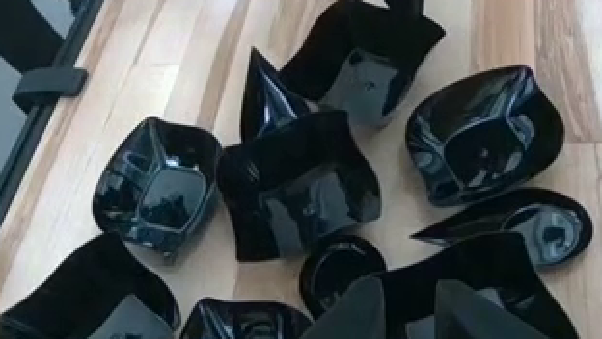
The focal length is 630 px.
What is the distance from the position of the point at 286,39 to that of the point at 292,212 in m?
0.168

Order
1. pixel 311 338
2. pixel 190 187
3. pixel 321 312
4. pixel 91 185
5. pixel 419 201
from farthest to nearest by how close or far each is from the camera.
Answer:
pixel 91 185 → pixel 190 187 → pixel 419 201 → pixel 321 312 → pixel 311 338

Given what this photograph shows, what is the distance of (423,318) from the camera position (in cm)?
32.0

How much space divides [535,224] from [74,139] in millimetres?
342

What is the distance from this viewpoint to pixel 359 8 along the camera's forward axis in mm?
385

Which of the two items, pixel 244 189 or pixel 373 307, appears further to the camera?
pixel 244 189

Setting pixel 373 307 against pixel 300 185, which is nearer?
pixel 373 307

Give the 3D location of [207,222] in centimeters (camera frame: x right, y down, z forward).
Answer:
(-6.0, 3.5, 41.1)

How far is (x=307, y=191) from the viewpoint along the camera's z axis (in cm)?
38.6

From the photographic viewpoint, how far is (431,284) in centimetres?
32.1

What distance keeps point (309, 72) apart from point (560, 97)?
164 millimetres

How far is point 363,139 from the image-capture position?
416mm

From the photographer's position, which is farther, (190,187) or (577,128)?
(190,187)

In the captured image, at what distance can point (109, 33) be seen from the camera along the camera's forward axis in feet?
1.816

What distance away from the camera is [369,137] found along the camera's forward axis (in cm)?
41.6

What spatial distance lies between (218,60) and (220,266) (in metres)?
0.181

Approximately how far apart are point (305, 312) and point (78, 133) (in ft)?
0.804

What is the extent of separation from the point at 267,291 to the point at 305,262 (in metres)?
0.029

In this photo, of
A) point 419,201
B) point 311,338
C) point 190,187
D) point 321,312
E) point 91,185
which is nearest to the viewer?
point 311,338

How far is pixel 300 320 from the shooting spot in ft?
1.109

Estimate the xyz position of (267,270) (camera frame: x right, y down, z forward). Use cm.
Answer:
(-2.0, 6.2, 37.9)

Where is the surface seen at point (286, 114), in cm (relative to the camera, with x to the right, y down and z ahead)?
(-0.8, -3.5, 41.0)

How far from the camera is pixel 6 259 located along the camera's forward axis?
1.436 ft
